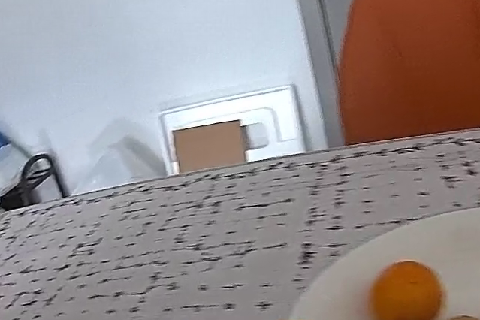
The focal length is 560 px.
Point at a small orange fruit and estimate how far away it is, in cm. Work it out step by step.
Pixel: (406, 295)
Edges: (372, 289), (442, 303)
Apparent size = sqrt((442 - 372)^2 + (303 - 289)^2) = 71 px
Actual size: about 3.7 cm
Distance = focal length * actual size / apparent size = 560 * 3.7 / 71 = 29.2 cm
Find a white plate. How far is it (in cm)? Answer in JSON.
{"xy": [472, 247], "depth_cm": 31.6}
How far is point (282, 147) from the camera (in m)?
1.847
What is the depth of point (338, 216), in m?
0.436
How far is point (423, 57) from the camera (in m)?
0.755
